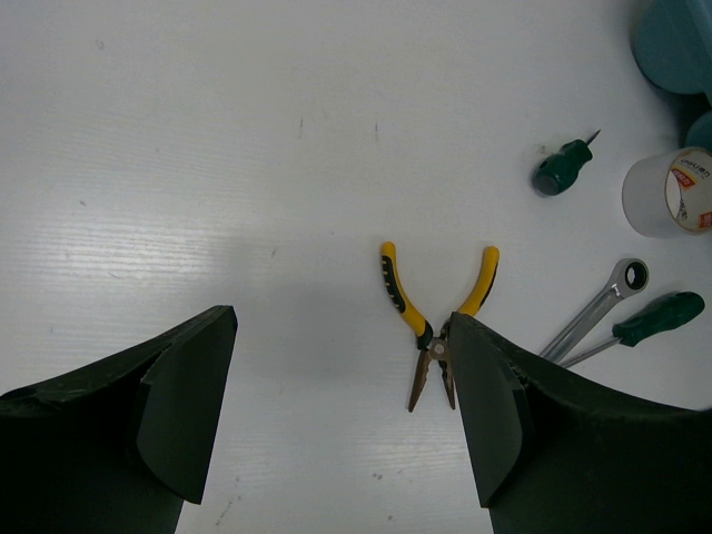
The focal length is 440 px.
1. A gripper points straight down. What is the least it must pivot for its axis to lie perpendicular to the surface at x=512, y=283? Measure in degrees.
0 deg
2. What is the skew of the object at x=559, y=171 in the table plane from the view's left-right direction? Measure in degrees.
45 deg
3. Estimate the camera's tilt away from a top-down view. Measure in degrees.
16 deg
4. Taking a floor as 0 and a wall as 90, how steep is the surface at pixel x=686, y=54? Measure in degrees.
70 deg
